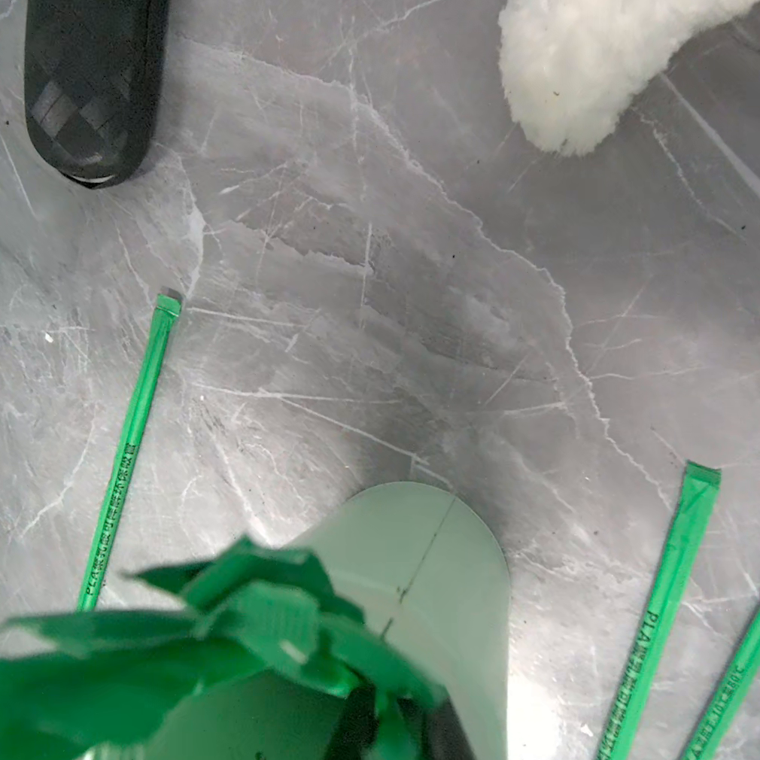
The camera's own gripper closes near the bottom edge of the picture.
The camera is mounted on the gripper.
- tool tip to the green straw at pixel (700, 479) along axis: 13.2 centimetres
- the green straw at pixel (700, 479) lateral position vs fingertips: 14.0 centimetres to the right
